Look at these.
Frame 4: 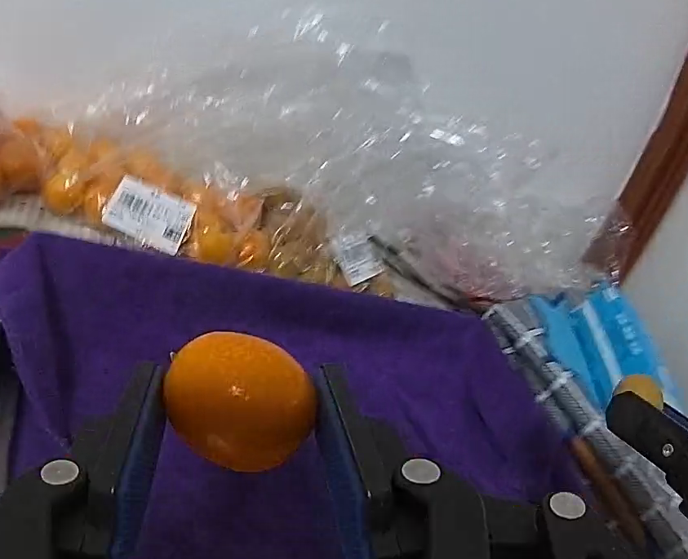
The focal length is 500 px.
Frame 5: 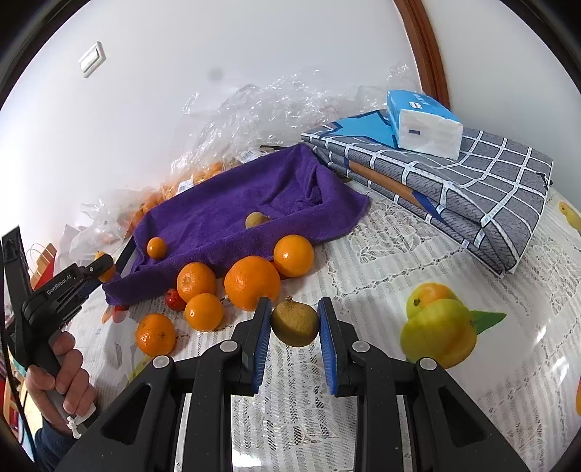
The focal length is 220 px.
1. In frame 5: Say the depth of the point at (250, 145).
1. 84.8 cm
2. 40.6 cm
2. 40.6 cm
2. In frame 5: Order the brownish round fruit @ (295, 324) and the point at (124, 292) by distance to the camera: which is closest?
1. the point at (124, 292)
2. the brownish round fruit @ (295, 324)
2. the brownish round fruit @ (295, 324)
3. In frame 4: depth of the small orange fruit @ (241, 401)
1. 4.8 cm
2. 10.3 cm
2. 10.3 cm
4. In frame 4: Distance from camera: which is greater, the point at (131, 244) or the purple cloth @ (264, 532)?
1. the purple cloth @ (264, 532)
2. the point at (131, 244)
2. the point at (131, 244)
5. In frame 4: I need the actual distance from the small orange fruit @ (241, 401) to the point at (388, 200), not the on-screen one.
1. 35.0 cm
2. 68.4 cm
1. 35.0 cm
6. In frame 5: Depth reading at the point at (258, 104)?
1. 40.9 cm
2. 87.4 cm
1. 40.9 cm
